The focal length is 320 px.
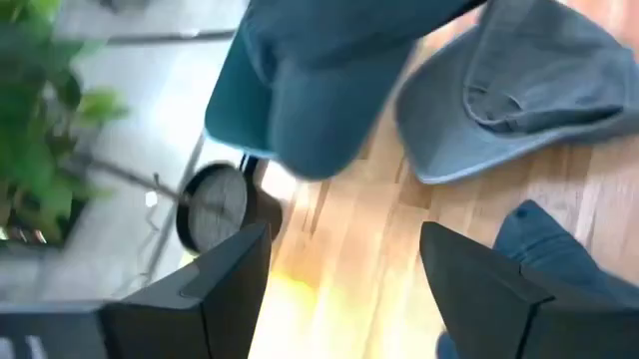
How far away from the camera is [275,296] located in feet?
1.42

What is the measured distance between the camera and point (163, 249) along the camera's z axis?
1861mm

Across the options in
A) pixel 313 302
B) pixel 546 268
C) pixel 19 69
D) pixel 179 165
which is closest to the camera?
pixel 19 69

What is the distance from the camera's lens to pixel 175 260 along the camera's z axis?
1.78 metres

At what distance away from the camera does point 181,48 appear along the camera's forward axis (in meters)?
2.35

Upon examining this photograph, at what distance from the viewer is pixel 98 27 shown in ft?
10.04

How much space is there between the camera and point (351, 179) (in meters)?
0.43

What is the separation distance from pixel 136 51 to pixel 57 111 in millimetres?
3034

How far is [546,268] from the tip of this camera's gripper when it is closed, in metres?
0.24

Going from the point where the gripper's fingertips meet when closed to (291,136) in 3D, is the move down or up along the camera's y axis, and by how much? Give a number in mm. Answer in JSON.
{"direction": "up", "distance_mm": 71}

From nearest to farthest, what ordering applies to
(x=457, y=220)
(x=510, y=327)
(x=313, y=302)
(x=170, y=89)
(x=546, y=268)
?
(x=510, y=327), (x=546, y=268), (x=457, y=220), (x=313, y=302), (x=170, y=89)

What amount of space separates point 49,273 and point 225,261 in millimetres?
3178

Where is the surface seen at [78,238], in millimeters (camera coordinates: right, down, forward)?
(-1781, 415, 2343)

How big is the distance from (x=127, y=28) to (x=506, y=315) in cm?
351.2

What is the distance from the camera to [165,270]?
71.06 inches

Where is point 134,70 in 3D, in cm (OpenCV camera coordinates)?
(-152.2, -91.1, 260.5)

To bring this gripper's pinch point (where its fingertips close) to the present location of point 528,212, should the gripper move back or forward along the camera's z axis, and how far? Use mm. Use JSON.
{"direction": "forward", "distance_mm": 171}

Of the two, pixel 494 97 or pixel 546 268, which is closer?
pixel 546 268

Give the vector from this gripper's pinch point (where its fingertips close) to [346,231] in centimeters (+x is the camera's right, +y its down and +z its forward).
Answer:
(2.2, 4.3, 29.9)

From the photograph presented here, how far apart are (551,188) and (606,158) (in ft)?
0.17

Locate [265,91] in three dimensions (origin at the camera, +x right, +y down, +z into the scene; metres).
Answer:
(-0.082, -0.133, 0.471)

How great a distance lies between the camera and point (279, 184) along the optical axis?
483mm

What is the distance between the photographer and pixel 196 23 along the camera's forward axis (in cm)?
228.2

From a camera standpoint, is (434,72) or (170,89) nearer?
(434,72)

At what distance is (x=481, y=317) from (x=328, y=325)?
1.125ft

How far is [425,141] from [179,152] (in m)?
1.94
